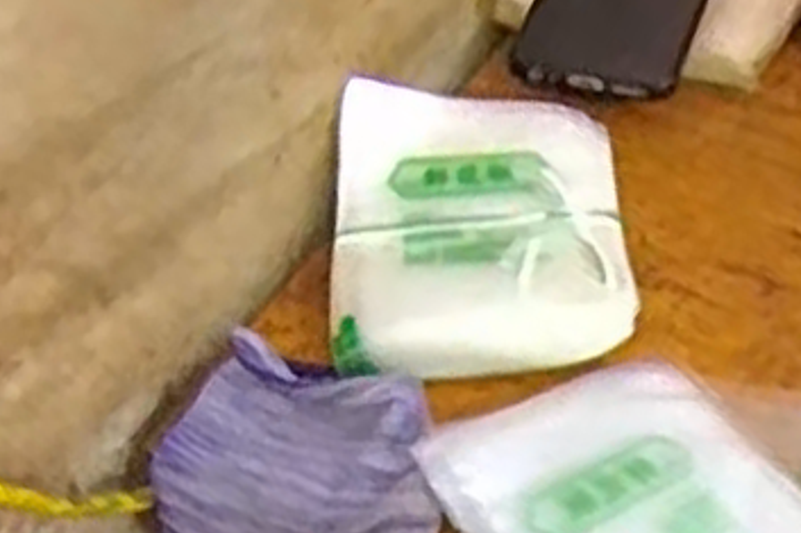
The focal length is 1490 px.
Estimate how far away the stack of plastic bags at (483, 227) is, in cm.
59.3
